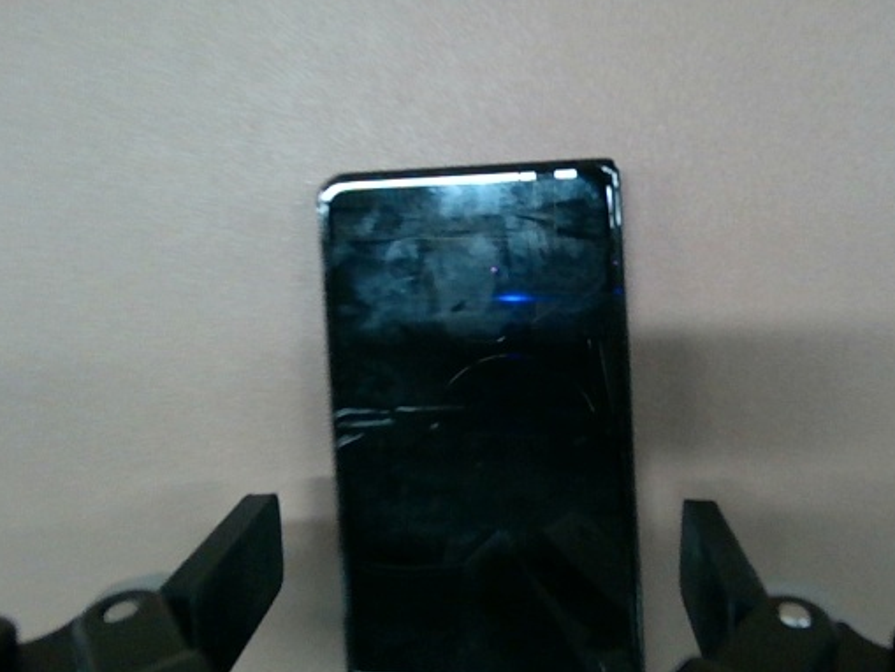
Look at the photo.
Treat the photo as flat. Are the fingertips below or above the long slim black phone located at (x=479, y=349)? below
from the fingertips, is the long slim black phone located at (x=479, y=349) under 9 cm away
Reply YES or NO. YES
